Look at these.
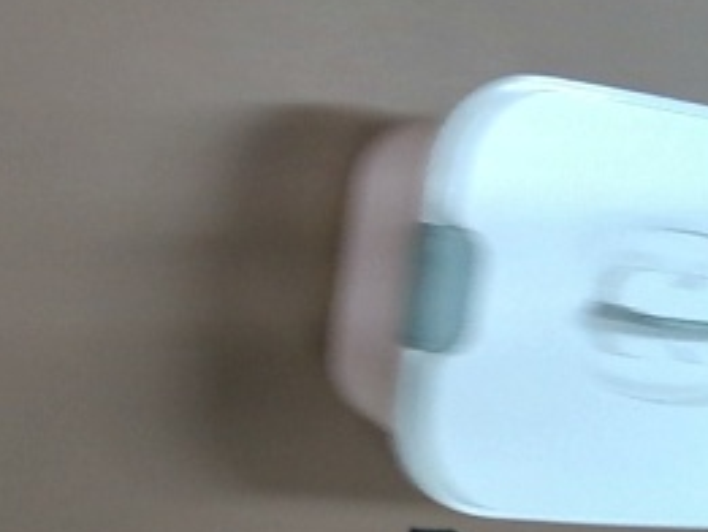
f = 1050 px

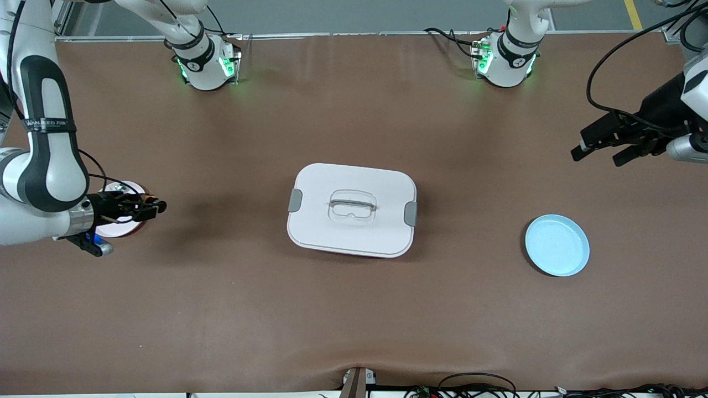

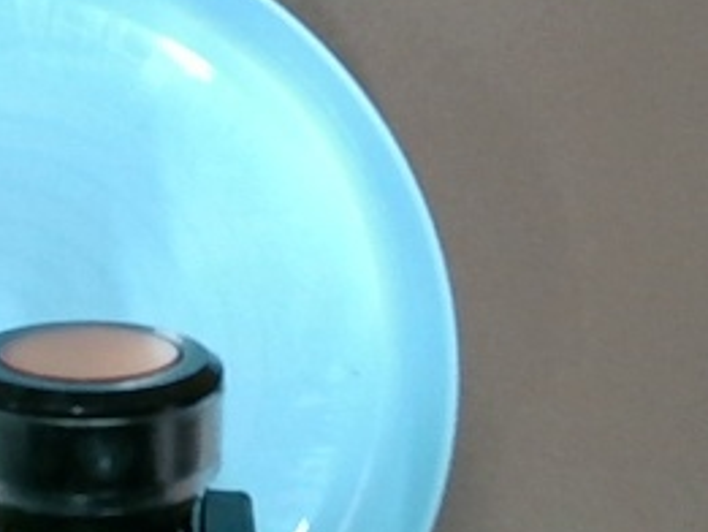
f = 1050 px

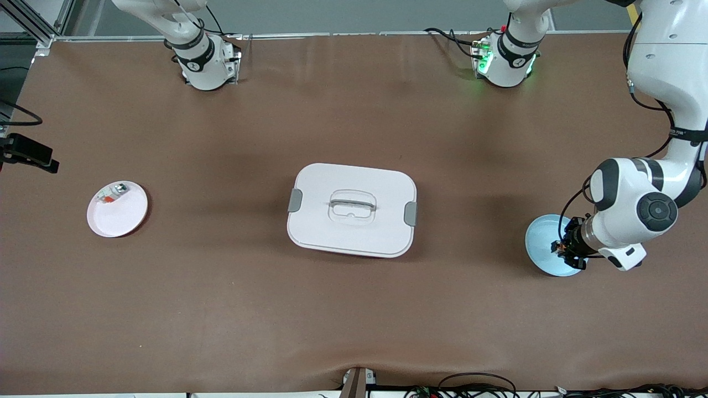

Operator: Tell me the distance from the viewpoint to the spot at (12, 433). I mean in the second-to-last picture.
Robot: Maybe 12.7 cm.
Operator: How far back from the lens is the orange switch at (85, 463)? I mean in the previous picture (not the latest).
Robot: Maybe 12.7 cm.
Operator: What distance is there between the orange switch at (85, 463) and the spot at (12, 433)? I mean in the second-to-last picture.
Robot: Best guess: 1.0 cm.
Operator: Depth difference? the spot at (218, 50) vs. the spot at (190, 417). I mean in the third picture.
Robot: The spot at (218, 50) is 6.9 cm farther back.
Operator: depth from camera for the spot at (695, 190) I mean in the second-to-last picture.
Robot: That's 23.2 cm.
